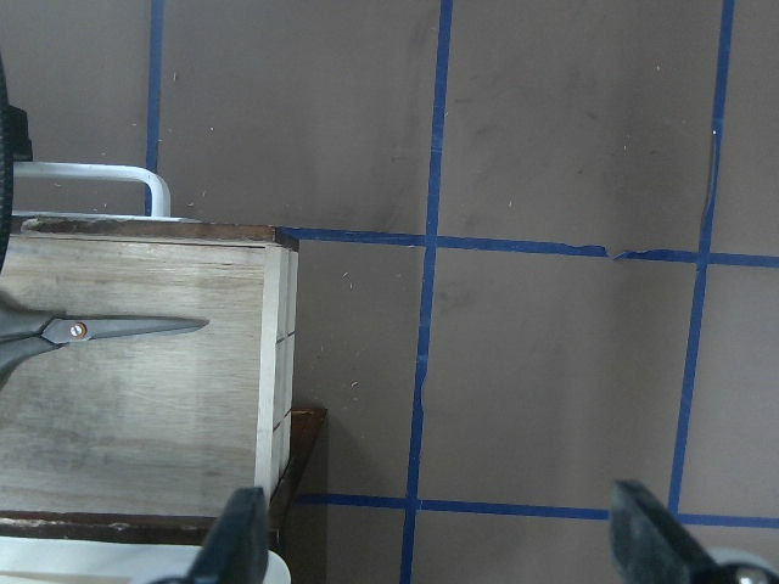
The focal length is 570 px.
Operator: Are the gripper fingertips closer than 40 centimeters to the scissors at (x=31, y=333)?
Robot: yes
